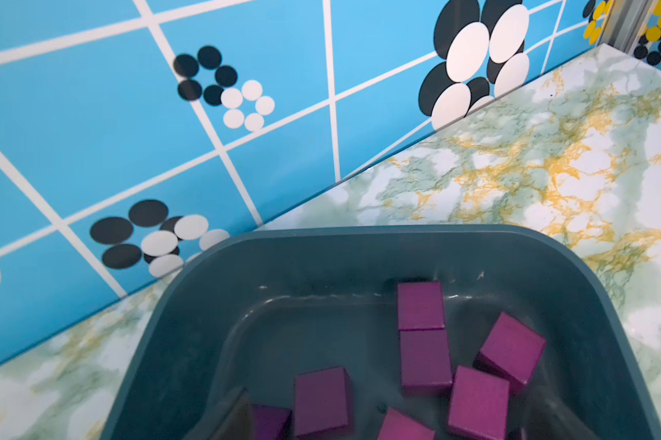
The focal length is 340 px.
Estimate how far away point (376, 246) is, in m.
0.221
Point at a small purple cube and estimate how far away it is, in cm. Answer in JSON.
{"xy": [510, 353], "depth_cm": 19.8}
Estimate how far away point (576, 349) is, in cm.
20.3
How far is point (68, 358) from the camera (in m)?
0.238
